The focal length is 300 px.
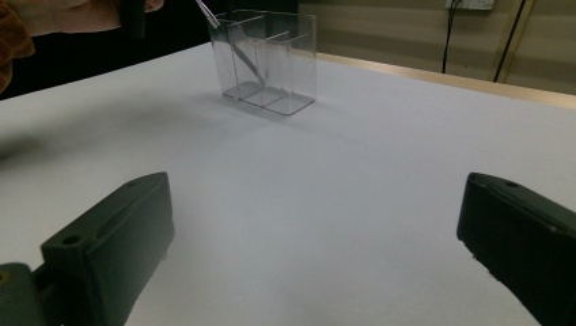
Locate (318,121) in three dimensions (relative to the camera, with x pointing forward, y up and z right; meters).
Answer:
(0.336, 0.046, 0.035)

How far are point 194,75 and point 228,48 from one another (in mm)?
162

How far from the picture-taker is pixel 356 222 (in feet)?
0.695

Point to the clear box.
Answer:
[268, 61]

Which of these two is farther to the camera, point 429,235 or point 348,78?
point 348,78

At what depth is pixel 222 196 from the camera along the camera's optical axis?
0.801 feet

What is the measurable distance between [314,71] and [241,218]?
0.212 meters

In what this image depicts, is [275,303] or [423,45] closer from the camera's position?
[275,303]

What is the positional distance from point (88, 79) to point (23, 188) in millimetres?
316

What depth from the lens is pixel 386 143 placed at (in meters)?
0.292

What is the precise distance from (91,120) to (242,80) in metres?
0.203

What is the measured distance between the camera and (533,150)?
266mm

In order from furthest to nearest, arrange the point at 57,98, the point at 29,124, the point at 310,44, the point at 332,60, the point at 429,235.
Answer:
the point at 332,60 → the point at 57,98 → the point at 29,124 → the point at 310,44 → the point at 429,235

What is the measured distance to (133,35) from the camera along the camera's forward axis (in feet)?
1.086

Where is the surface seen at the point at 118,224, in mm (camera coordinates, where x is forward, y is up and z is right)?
(62, -13, -36)

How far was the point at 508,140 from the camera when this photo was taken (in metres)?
0.282

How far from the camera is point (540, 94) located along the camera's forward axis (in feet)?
1.313

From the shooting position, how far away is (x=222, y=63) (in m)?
0.380
